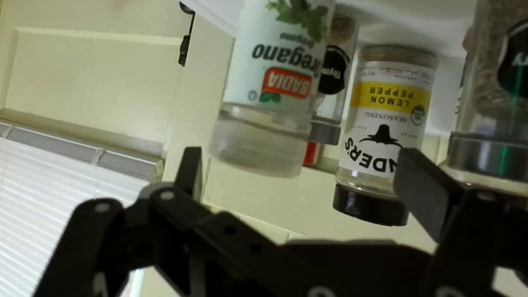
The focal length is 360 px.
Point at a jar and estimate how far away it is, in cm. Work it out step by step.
Pixel: (390, 98)
Edges: (367, 221), (400, 46)
Apparent size = sqrt((400 - 367)^2 + (221 - 46)^2) = 178 px
Physical size: about 15.0 cm
Distance = focal length * physical size / apparent size = 360 * 15.0 / 178 = 30.3 cm
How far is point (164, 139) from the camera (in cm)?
82.7
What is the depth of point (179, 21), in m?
0.826
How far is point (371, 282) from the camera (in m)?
0.082
